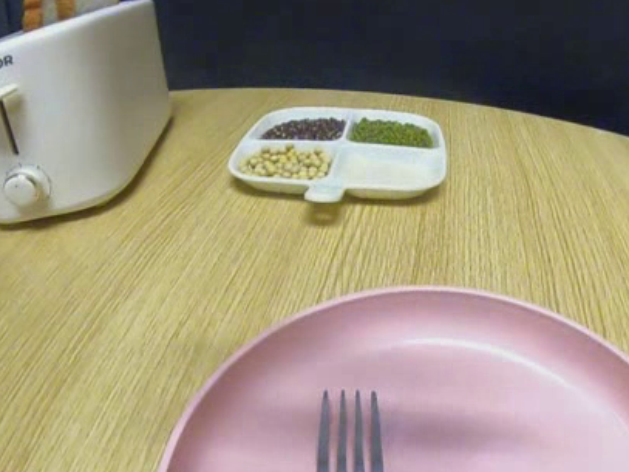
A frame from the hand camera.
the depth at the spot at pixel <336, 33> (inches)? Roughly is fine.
24 in
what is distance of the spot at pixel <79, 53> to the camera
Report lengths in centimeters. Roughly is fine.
26 cm
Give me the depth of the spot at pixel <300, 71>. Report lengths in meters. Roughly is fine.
0.66 m
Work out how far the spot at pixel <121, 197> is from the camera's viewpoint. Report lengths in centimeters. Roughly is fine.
36 cm
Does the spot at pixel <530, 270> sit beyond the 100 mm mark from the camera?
yes
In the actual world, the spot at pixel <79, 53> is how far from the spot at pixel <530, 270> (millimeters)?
302 mm
